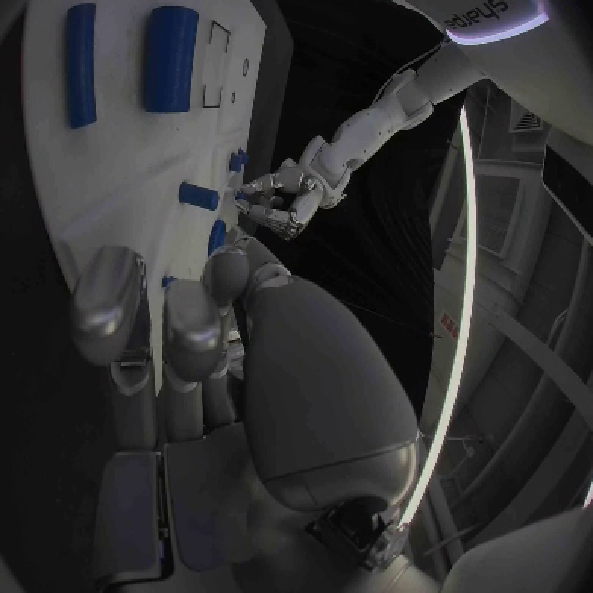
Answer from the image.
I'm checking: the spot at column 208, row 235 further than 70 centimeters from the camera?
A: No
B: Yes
A
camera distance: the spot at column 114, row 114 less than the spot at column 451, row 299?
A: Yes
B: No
A
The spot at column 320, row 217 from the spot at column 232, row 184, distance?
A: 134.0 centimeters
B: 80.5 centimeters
B
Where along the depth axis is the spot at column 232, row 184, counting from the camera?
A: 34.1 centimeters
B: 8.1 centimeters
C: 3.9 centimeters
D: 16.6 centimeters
A
